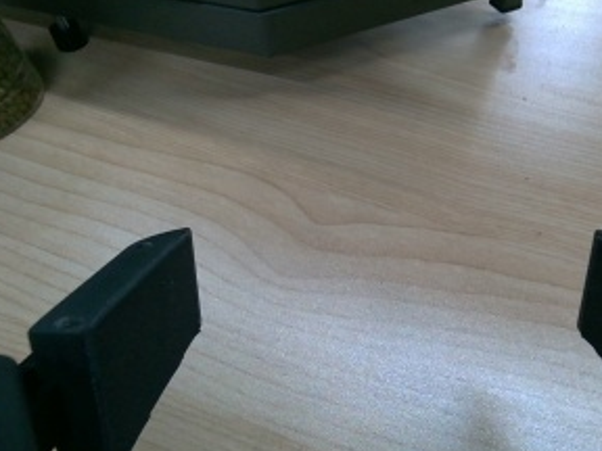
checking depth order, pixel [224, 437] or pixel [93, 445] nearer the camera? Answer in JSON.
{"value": "pixel [93, 445]"}
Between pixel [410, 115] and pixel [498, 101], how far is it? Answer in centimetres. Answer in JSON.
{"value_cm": 4.1}
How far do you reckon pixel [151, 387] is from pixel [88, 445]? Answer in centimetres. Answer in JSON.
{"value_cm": 1.2}
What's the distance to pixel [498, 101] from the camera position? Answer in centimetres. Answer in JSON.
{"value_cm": 19.8}
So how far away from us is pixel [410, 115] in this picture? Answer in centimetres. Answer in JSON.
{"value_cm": 19.9}
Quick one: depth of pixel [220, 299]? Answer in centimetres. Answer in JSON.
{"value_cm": 16.0}
